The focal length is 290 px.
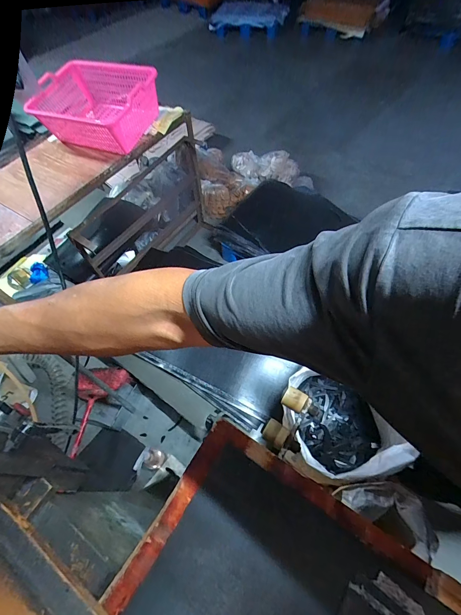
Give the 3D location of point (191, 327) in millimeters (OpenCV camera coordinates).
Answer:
(-37, 19, 282)

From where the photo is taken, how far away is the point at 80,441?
132.4 centimetres

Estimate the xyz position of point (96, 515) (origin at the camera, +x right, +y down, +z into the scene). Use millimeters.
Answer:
(-278, 431, 612)

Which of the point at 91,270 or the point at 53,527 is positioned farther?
the point at 91,270

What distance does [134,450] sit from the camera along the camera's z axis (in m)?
1.350

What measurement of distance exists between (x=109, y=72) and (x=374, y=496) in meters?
2.045

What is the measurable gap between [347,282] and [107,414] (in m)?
1.520

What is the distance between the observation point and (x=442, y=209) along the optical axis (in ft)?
0.531

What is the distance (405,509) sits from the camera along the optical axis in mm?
645

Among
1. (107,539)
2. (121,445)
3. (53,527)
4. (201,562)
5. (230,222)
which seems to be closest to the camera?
(201,562)

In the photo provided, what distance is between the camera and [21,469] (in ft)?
1.406

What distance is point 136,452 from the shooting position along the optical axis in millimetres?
1347

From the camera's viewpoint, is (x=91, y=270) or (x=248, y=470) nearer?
(x=248, y=470)

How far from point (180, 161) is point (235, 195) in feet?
1.583

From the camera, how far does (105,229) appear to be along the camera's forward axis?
1.706 m

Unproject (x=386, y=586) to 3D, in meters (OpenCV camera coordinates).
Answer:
(0.206, 0.369, 0.390)

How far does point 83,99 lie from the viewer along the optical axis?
1570 mm

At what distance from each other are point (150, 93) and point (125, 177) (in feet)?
3.140

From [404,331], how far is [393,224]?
0.216ft

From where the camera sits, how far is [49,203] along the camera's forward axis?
1.207 metres

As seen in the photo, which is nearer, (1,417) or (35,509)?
(35,509)

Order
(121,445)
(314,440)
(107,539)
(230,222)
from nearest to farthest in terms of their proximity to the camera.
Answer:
(107,539) → (314,440) → (121,445) → (230,222)

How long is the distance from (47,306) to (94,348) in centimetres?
6.6
